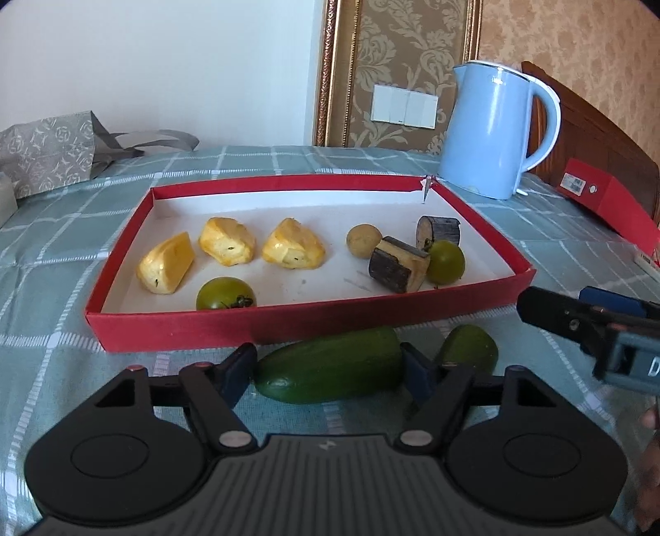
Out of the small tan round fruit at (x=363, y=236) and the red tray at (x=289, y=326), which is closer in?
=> The red tray.
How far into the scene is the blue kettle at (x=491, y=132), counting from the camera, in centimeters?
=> About 41.8 centimeters.
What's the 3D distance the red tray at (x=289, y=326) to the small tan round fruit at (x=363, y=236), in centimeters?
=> About 11.1 centimeters.
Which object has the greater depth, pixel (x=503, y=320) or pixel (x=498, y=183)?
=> Pixel (x=498, y=183).
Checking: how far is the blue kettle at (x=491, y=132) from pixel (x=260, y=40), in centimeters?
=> About 55.2 centimeters.
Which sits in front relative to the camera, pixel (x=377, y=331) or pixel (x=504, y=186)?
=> Pixel (x=377, y=331).
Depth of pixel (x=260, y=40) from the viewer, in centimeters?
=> About 56.1 centimeters.
